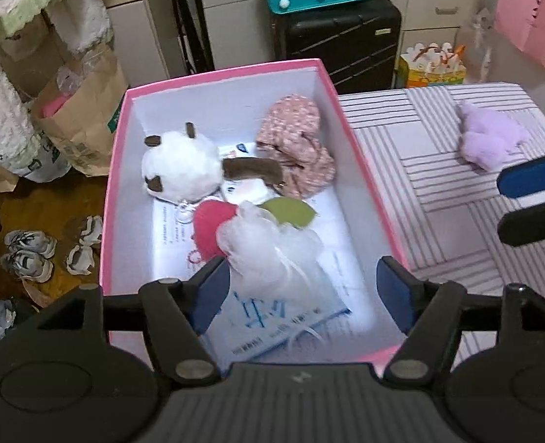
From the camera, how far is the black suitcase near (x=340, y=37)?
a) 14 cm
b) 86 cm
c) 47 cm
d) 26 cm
b) 86 cm
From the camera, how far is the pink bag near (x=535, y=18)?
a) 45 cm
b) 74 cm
b) 74 cm
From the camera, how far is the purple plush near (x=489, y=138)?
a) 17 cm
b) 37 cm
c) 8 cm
b) 37 cm
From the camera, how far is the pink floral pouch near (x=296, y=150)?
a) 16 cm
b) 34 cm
b) 34 cm
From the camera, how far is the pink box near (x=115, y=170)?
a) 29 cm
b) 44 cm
a) 29 cm
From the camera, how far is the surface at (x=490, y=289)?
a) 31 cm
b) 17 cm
a) 31 cm
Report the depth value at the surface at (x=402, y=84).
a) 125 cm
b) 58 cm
a) 125 cm
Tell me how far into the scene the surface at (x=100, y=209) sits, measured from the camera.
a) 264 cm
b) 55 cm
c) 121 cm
c) 121 cm
